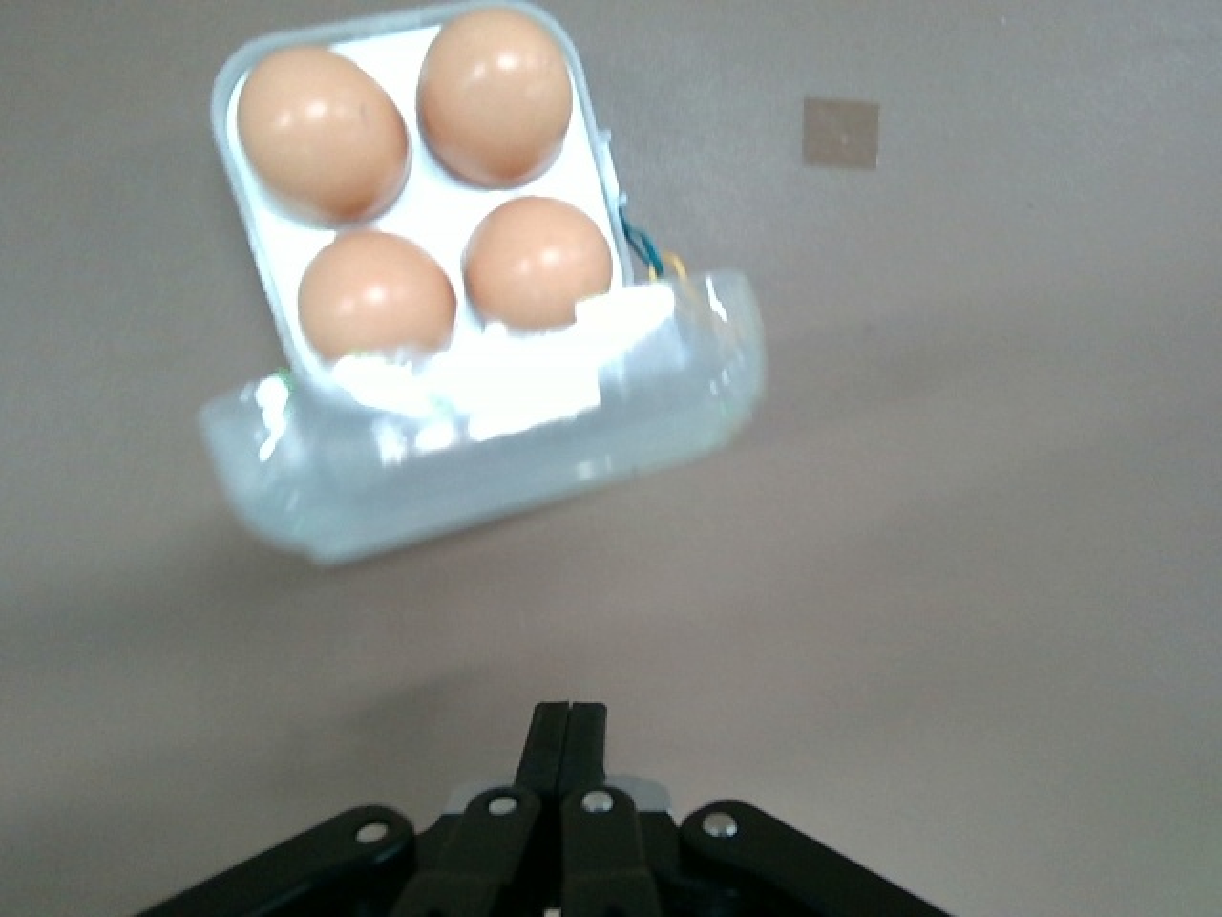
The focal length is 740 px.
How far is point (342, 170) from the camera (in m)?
0.180
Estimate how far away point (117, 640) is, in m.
0.229
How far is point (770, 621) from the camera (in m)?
0.277
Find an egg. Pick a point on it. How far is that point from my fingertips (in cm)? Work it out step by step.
Where the fingertips would meet: at (570, 746), depth ≈ 16.4 cm
Egg: at (493, 96), depth ≈ 18.0 cm
Forward = object depth - fingertip depth = 18.0 - 16.4 = 1.6 cm
Right of the fingertips ≈ -2.0 cm
Down from the fingertips ≈ -15.3 cm
Total distance = √(forward² + right² + down²) = √(1.6² + (-2.0)² + (-15.3)²) = 15.5 cm
